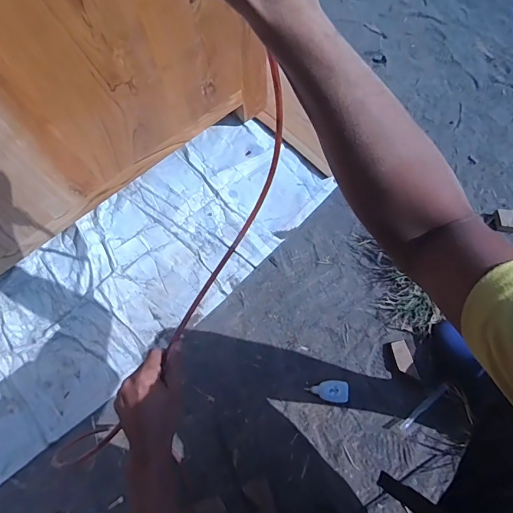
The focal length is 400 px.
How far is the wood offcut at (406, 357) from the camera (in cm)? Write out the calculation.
Opposite edges: (403, 340), (416, 378)
Actual size ≈ 8.8 cm
Size in the image = √((416 − 403)² + (378 − 340)²) = 40 px
Depth = focal length × actual size / size in the image = 400 × 8.8 / 40 = 88.0 cm
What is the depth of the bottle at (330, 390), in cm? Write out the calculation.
Opposite edges: (306, 389), (349, 392)
Actual size ≈ 9.3 cm
Size in the image = √((349 − 306)² + (392 − 389)²) = 43 px
Depth = focal length × actual size / size in the image = 400 × 9.3 / 43 = 86.5 cm
